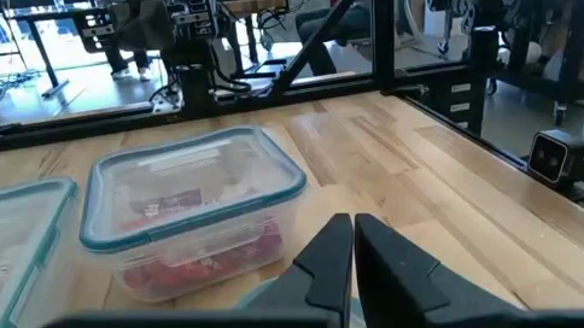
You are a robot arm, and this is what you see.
Let me know the depth of point x=209, y=286. [meters]
0.323
Is point x=321, y=66 or point x=211, y=59 the nearer one?
point x=211, y=59
Which of point x=471, y=220 and point x=116, y=229 is the camera farther from?
point x=471, y=220
is point x=474, y=227 more distant from the lens than point x=513, y=188
Return a boolean.
False
Next, the distance between point x=474, y=227 and point x=471, y=220. [meters]
0.011
Give the 3D distance separating point x=321, y=66 and point x=513, y=188. [meters]
0.530
